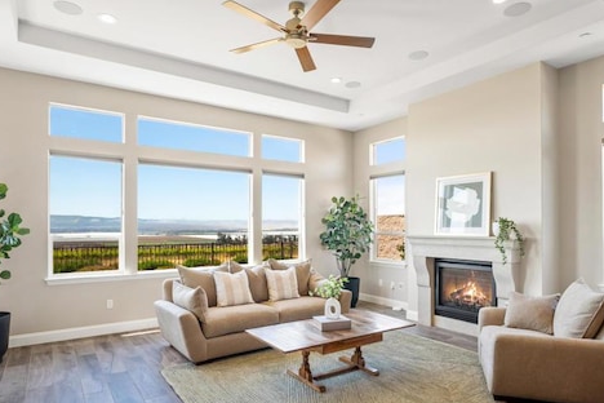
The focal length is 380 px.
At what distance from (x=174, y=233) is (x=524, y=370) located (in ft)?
15.5

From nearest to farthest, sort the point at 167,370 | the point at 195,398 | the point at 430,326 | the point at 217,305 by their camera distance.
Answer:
the point at 195,398 → the point at 167,370 → the point at 217,305 → the point at 430,326

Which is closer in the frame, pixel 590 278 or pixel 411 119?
pixel 590 278

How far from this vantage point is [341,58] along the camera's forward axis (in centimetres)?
470

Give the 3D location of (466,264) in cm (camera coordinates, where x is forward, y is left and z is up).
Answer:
(497, -219, -84)

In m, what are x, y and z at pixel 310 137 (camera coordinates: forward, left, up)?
(7.02, -0.17, 1.14)

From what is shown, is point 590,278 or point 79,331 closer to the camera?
point 590,278

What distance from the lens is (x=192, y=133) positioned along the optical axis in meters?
5.94

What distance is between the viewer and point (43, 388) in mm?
3352

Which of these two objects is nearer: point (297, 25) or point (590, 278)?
point (297, 25)

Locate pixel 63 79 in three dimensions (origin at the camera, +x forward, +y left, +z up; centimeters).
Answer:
(502, 295, 150)

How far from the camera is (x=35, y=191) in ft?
15.7

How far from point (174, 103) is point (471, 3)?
4078 millimetres

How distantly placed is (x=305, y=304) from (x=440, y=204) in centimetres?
233

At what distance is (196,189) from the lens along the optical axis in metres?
5.99

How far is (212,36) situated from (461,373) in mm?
4220

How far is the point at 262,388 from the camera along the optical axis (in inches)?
127

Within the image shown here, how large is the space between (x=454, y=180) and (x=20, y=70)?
5.53 m

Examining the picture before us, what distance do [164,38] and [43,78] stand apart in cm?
181

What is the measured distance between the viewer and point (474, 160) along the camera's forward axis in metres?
4.93

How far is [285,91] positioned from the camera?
18.6 feet

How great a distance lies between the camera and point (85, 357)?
4.14 m

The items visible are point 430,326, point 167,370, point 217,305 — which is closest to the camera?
point 167,370
